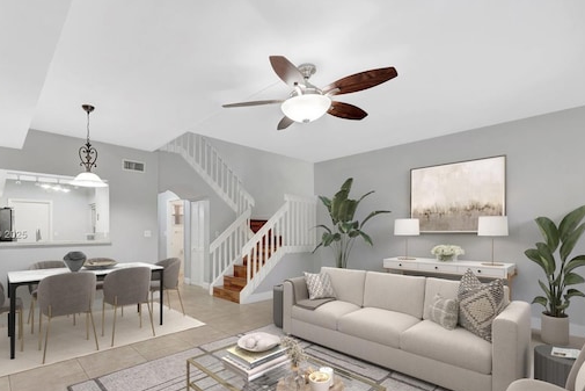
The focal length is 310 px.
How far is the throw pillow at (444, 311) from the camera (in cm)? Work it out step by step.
Edge pixels: (444, 296), (444, 328)
True size ≈ 25.9 cm
Size in the image = 328 - 296 = 32 px
Depth = focal length × true size / size in the image = 310 × 25.9 / 32 = 250.9 cm
